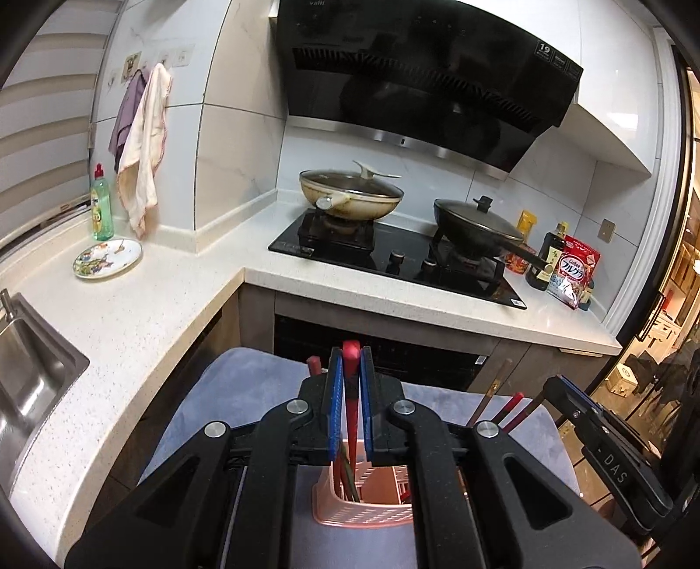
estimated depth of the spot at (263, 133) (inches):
30.5
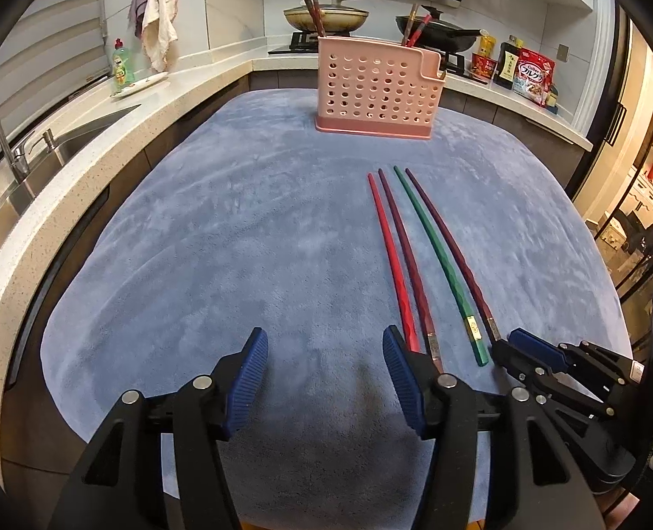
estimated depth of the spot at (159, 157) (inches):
14.3
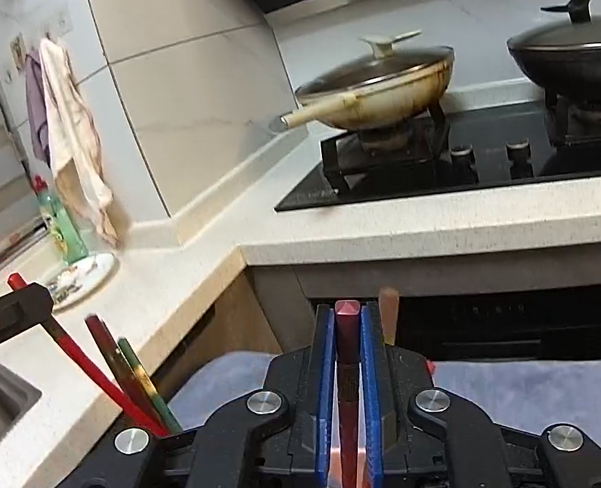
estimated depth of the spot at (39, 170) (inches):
34.6
